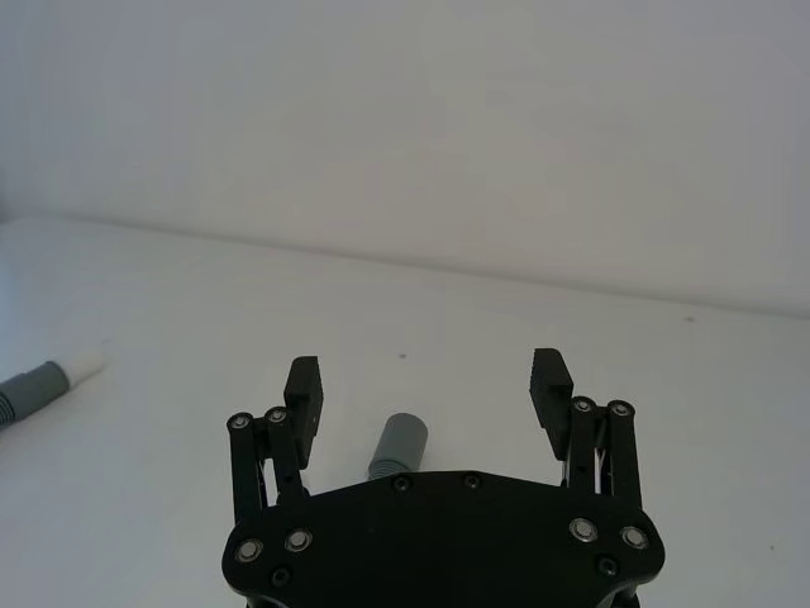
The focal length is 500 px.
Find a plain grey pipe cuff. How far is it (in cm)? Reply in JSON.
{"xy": [399, 443], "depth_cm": 28.3}
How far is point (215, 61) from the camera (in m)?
0.483
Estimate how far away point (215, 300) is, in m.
0.464
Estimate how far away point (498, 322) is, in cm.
41.0
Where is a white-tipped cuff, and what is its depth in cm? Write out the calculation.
Position in the image: (57, 381)
Endpoints: (39, 366), (55, 398)
Size in the image = √((55 - 39)² + (398 - 366)²) = 36 px
Physical size ≈ 2.5 cm
Depth = focal length × physical size / size in the image = 500 × 2.5 / 36 = 34.7 cm
